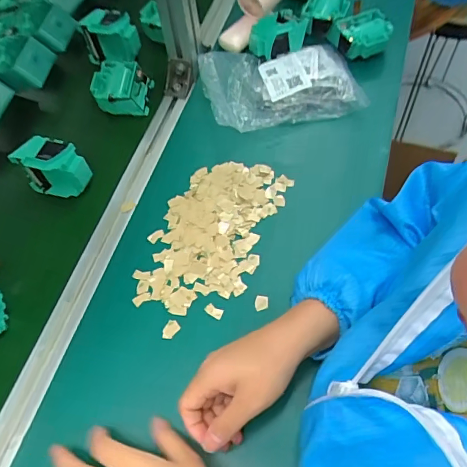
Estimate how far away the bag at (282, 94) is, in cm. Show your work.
Opposite edges: (205, 96), (352, 73)
Actual size ≈ 21.3 cm
Apparent size = √((352 − 205)² + (96 − 73)²) = 149 px
Focal length ≈ 440 px
Distance = focal length × actual size ÷ apparent size = 440 × 21.3 ÷ 149 = 62.9 cm
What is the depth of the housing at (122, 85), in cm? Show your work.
Opposite edges: (90, 86), (154, 86)
Actual size ≈ 9.2 cm
Apparent size = 154 − 90 = 64 px
Distance = focal length × actual size ÷ apparent size = 440 × 9.2 ÷ 64 = 63.2 cm
